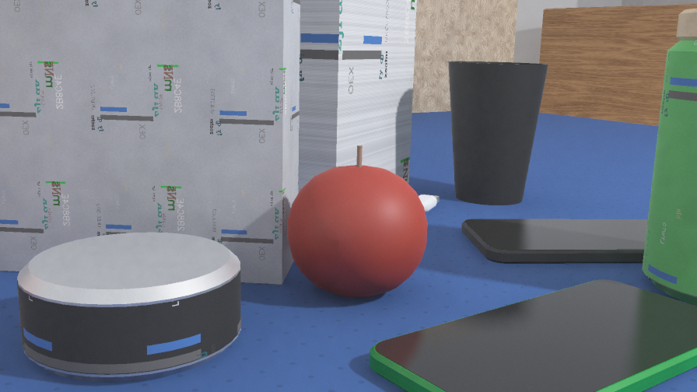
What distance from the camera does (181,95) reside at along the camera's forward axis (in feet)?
1.133

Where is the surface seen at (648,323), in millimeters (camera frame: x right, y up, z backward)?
(127, -54, -301)

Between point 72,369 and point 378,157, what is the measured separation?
1.104 ft

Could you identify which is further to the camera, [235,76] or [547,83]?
[547,83]

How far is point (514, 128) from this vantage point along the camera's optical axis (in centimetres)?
54.1

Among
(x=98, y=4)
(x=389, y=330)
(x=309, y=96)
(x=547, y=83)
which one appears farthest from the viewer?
(x=547, y=83)

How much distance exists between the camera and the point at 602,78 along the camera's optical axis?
7.174 feet

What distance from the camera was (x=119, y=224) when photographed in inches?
14.23

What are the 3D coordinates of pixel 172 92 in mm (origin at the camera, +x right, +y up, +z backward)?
(-85, 50, -345)

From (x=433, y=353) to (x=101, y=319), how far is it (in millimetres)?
120

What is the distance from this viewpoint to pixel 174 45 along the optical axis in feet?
1.118

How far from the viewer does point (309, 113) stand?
0.484 meters

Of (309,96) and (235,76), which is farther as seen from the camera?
(309,96)

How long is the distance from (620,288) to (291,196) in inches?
6.76

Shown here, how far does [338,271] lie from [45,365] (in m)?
0.126

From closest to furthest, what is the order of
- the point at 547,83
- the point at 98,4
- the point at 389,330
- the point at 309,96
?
1. the point at 389,330
2. the point at 98,4
3. the point at 309,96
4. the point at 547,83

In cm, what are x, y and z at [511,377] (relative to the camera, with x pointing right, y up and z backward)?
(5.7, -6.3, -24.9)

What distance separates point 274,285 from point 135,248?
0.279 feet

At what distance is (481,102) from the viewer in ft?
1.765

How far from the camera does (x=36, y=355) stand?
0.849 ft

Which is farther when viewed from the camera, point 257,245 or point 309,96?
point 309,96

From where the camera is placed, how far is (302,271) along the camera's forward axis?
1.113ft

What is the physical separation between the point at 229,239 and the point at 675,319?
210mm
